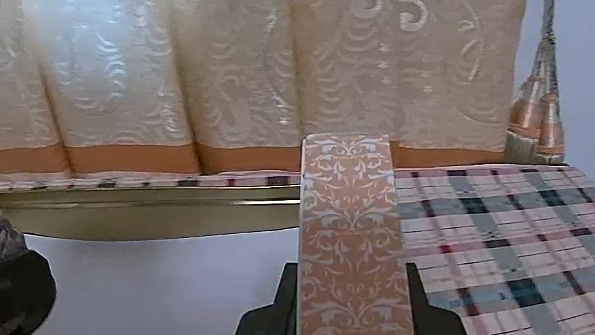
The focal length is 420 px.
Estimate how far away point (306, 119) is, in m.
0.370
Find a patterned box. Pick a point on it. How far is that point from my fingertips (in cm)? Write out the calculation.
Where the fingertips would meet: pixel (350, 283), depth ≈ 12.9 cm
Patterned box: pixel (355, 317), depth ≈ 8.4 cm
Forward = object depth − fingertip depth = 8.4 − 12.9 = -4.5 cm
Right of the fingertips ≈ 0.1 cm
Down from the fingertips ≈ -0.5 cm
Distance = √(forward² + right² + down²) = √((-4.5)² + 0.1² + (-0.5)²) = 4.5 cm
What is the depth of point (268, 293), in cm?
23.1
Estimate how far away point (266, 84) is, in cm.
34.8
